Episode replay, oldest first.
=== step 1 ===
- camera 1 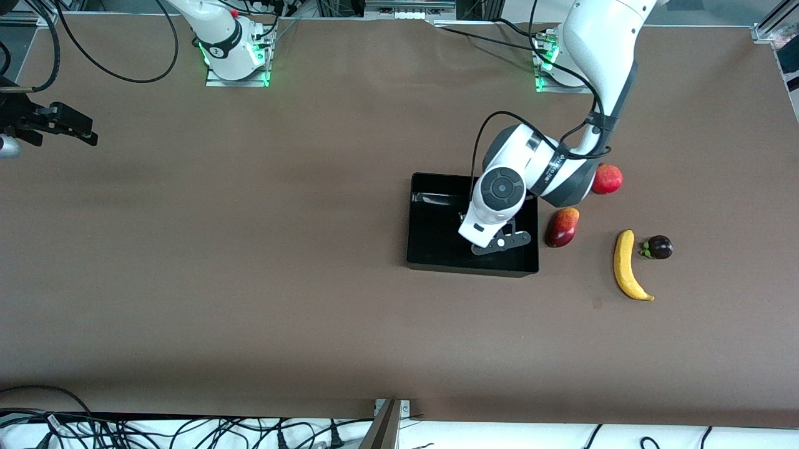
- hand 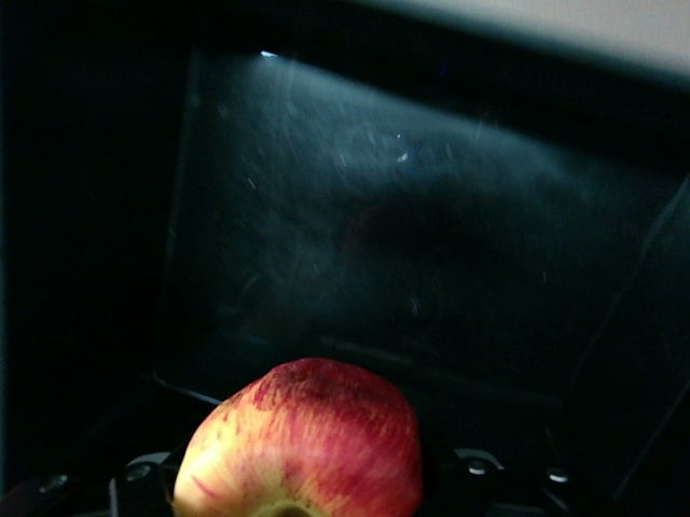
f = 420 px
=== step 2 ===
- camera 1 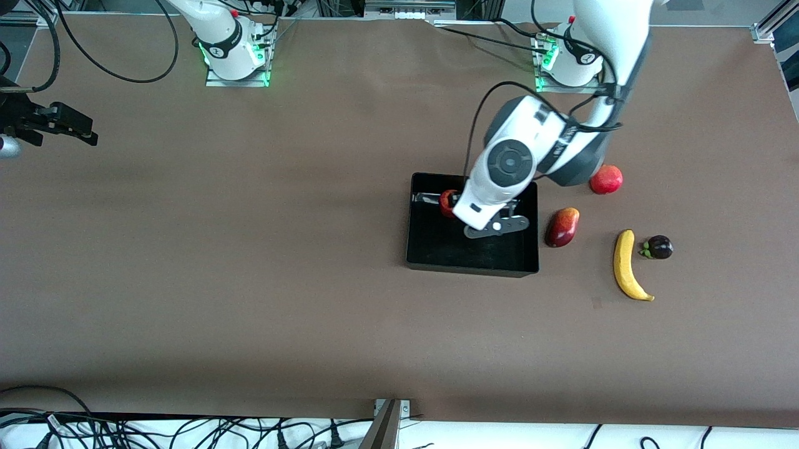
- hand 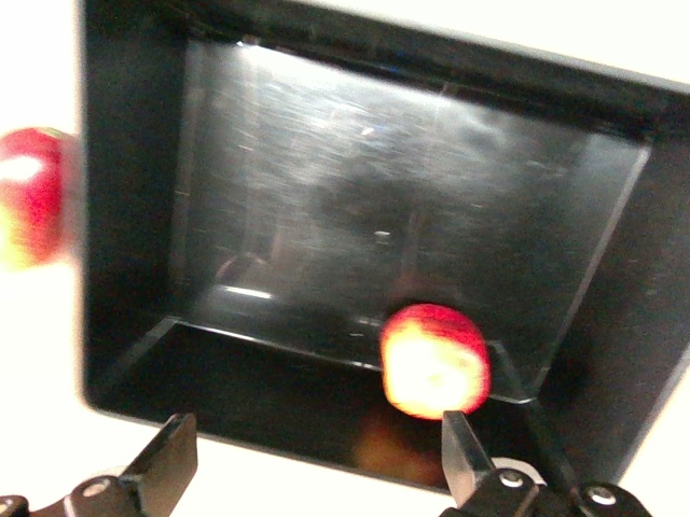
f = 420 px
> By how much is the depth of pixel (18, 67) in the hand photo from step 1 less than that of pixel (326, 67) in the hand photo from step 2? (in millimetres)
128 mm.
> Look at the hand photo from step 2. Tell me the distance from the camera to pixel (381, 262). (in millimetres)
Approx. 305 mm.
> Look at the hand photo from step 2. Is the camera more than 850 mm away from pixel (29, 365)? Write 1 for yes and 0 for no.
0
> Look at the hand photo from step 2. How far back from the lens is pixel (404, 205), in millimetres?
Approx. 290 mm.
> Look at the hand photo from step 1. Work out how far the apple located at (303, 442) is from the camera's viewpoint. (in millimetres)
Approx. 96 mm.
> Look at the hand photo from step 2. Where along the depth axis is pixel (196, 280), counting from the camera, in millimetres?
Approx. 322 mm.
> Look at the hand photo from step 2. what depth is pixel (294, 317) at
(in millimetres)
Approx. 326 mm.
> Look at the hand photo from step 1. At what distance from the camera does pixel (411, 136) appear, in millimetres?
Approx. 208 mm.
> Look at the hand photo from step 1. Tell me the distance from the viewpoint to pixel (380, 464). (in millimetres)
Approx. 95 mm.
